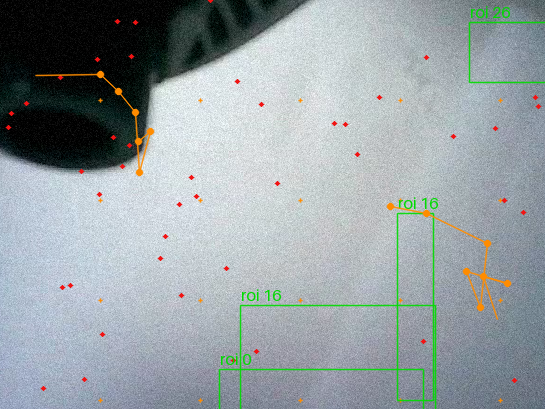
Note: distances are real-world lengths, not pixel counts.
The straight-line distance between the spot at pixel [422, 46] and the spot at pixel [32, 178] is 20.7cm.
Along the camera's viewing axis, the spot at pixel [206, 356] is 22.8cm out.
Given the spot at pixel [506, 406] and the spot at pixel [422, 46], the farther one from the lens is the spot at pixel [506, 406].
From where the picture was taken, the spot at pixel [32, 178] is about 20.6cm away.
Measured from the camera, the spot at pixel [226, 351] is 22.8cm away.
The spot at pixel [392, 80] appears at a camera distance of 22.3cm.
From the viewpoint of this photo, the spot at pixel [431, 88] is 22.7cm away.
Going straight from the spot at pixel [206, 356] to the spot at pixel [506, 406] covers 18.7cm.
